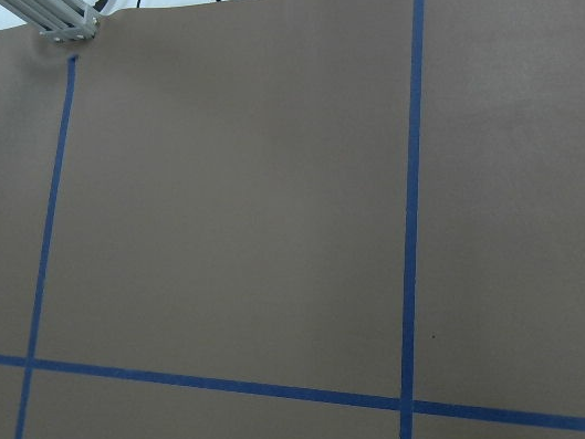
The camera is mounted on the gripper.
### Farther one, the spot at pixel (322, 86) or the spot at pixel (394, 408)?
The spot at pixel (322, 86).

